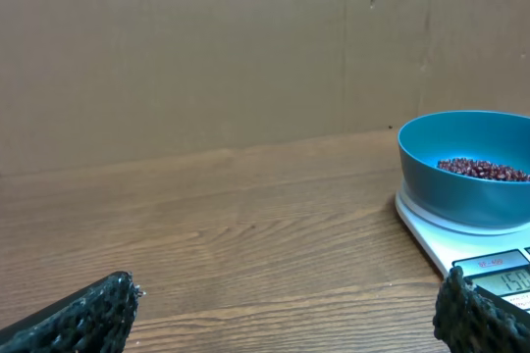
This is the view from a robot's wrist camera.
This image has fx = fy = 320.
the display at (513, 280) offset left or right of the gripper (inches; positive means right) = 7.5
the blue bowl at (504, 138) horizontal side vs hand = right
the display at (513, 280) forward separation from the fingertips along the approach axis (inches) = 5.3
the blue bowl at (504, 138) along-axis offset from the fingertips (inches) = 11.2
